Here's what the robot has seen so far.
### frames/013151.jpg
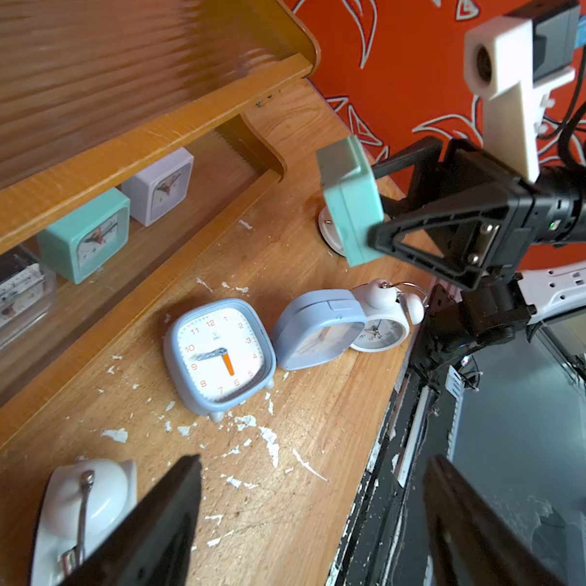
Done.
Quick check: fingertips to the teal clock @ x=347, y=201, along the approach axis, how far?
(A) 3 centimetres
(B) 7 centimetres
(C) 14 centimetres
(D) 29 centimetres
(C) 14 centimetres
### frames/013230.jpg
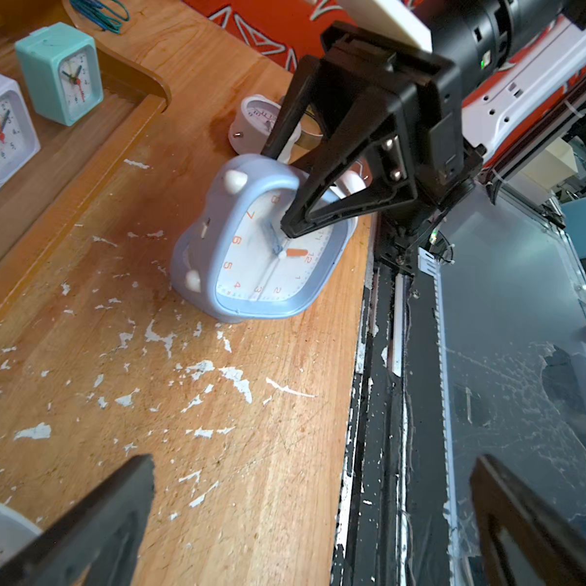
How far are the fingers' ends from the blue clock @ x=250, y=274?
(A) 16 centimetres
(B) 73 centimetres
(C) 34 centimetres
(A) 16 centimetres
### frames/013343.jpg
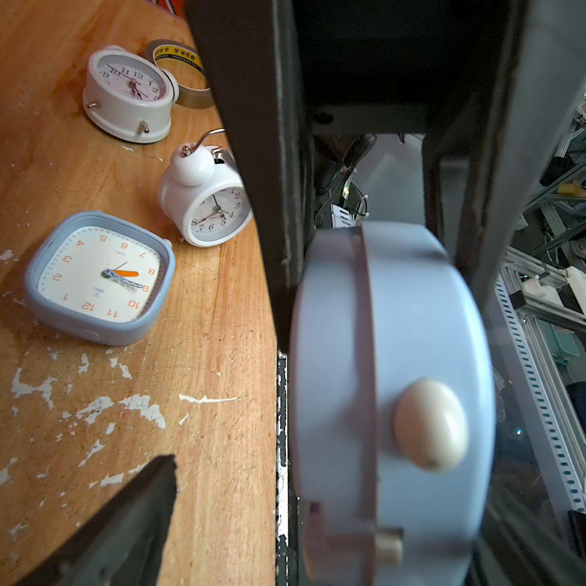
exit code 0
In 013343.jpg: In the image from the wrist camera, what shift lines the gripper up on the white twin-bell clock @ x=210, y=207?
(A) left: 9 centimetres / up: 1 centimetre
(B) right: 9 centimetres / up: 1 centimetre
(A) left: 9 centimetres / up: 1 centimetre
